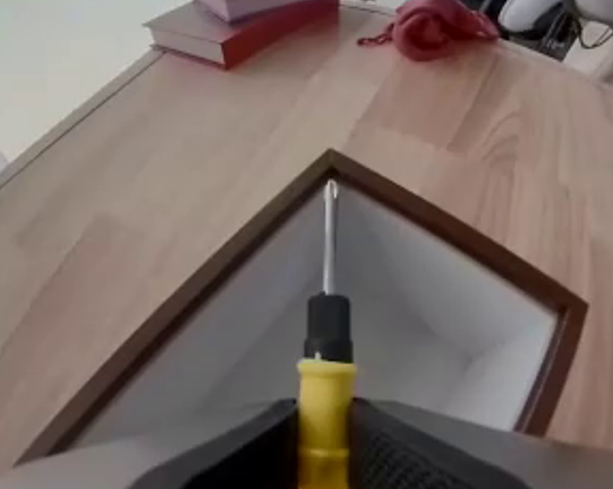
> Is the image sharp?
No, the image looks somewhat soft and blurry.
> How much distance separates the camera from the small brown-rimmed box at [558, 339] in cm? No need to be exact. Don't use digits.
ten centimetres
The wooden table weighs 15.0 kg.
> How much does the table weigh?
15.0 kg
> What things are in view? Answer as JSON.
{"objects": ["screwdriver", "brown-rimmed box", "wooden table", "books", "red cloth item", "black gripper fingers"]}
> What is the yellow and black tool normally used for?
Turning screws
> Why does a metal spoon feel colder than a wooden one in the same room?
Metal conducts heat away from your hand faster than wood does.
